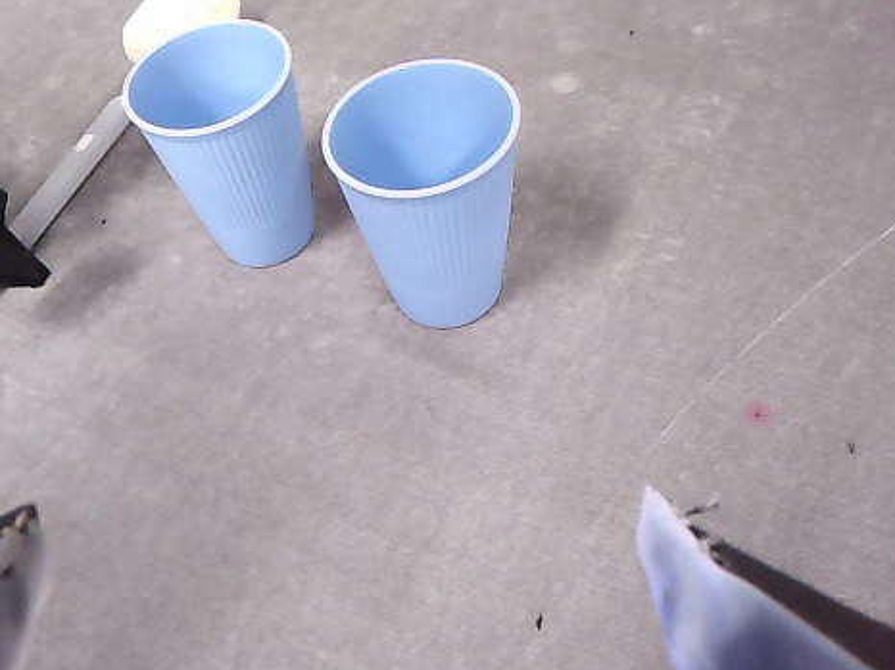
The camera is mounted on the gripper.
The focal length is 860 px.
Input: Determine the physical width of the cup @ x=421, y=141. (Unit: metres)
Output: 0.072 metres
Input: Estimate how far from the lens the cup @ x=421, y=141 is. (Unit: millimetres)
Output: 405 millimetres
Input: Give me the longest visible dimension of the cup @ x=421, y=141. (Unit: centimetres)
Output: 11.6 centimetres
